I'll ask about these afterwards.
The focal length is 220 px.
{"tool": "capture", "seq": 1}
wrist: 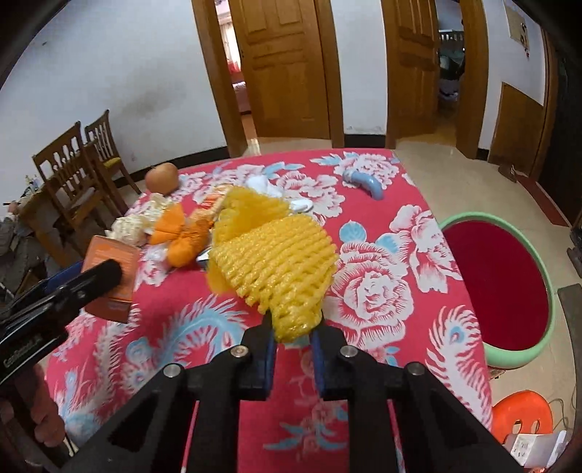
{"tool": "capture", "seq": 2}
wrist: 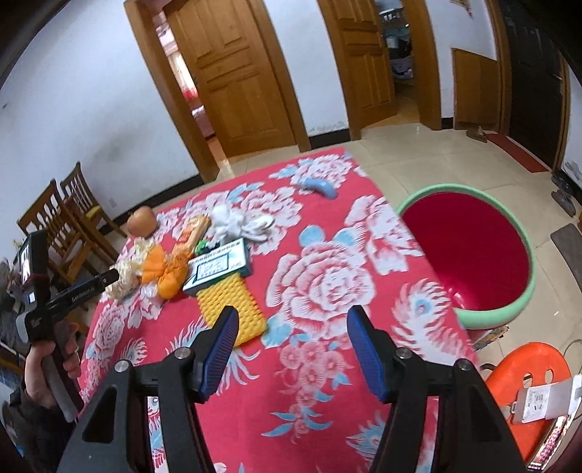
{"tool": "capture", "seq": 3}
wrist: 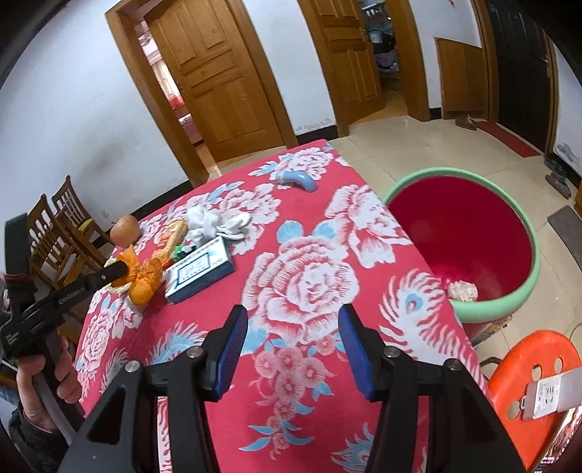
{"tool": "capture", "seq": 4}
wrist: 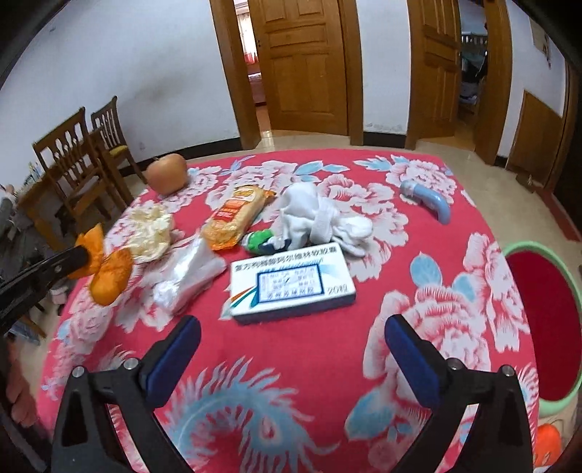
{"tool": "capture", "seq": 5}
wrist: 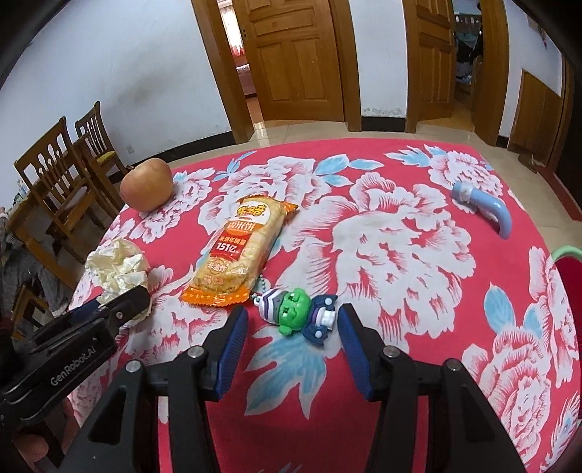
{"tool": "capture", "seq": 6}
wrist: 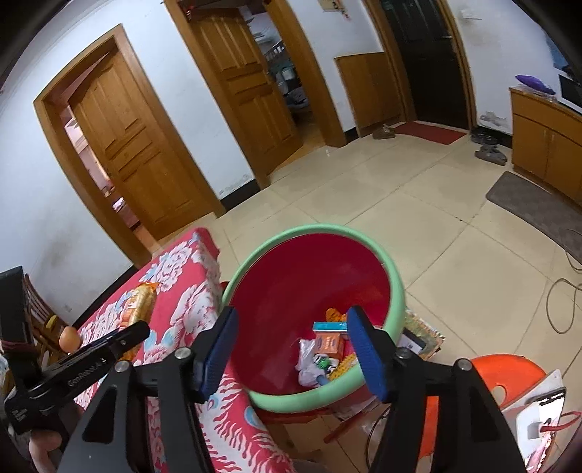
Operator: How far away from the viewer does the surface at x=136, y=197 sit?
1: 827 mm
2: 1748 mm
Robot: 2
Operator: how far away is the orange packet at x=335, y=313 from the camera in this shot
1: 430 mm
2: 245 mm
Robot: 1
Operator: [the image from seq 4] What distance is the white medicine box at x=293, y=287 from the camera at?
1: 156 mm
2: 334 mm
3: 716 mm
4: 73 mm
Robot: 1
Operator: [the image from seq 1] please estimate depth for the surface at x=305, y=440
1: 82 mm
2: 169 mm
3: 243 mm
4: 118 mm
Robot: 4
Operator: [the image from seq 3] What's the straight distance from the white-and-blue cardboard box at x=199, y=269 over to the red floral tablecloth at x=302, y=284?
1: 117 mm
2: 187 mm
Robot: 1
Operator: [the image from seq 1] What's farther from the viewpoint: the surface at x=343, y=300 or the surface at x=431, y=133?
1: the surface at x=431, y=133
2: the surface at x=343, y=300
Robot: 1
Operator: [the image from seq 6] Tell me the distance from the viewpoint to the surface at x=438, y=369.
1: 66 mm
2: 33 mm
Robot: 1
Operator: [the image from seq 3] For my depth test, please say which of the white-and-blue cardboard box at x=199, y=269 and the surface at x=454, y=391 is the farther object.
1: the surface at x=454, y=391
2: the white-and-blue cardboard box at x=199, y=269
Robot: 2
